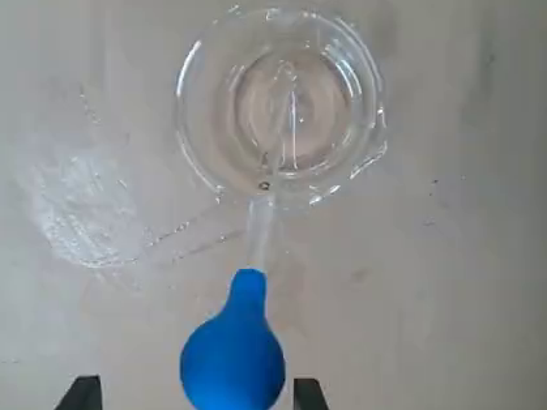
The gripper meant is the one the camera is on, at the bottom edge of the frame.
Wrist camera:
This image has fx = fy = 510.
> Does the end effector need a leftward or rightward shift to align with the bulb seen at <233, 363>?
right
> Report the bulb seen at <233, 363>'s offset above or below the gripper's aim line in the end effector's frame. I need it in centimetres. Count down as positive.
-1.3
> Could you estimate how far the bulb seen at <233, 363> is from the camera? I need it in centimetres.
14.9
